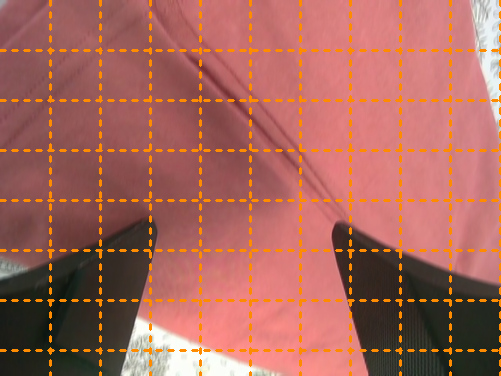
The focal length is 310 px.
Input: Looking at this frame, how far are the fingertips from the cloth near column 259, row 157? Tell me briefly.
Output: It's 4.0 cm.
